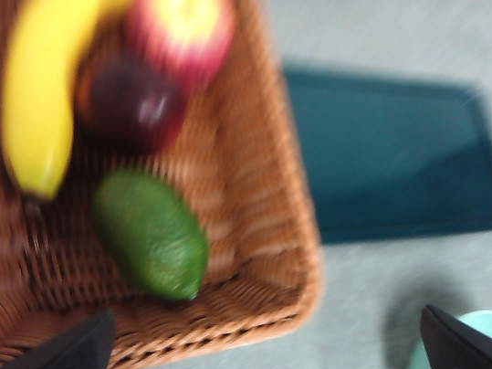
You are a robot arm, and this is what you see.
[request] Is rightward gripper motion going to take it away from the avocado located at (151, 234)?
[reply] yes
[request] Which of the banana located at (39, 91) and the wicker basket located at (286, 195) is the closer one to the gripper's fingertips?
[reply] the wicker basket
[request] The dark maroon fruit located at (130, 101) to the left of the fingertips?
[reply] yes
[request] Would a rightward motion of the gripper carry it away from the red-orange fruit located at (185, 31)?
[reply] yes
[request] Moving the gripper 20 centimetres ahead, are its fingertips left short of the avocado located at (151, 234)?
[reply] no
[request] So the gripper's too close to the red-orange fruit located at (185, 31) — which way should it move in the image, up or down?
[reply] down
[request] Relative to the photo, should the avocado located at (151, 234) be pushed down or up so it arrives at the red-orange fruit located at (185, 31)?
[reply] up
